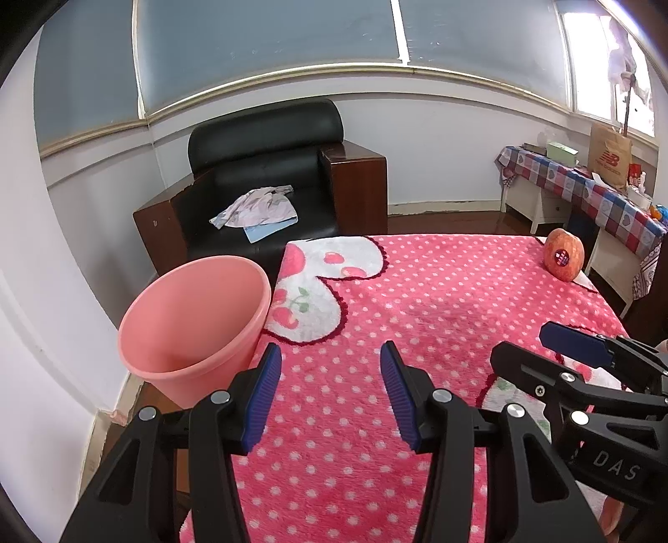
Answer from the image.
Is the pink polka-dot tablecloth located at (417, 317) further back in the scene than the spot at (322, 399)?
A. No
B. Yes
B
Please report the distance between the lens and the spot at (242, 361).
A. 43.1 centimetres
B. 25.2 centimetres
B
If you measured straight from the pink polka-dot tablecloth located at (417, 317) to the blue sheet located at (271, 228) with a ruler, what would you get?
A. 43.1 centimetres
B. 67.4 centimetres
B
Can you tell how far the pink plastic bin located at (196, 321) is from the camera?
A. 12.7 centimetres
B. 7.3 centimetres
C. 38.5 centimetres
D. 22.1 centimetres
C
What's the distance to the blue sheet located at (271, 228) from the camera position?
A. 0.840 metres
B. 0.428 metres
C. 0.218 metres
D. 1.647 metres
A
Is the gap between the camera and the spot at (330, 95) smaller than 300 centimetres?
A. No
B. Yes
B
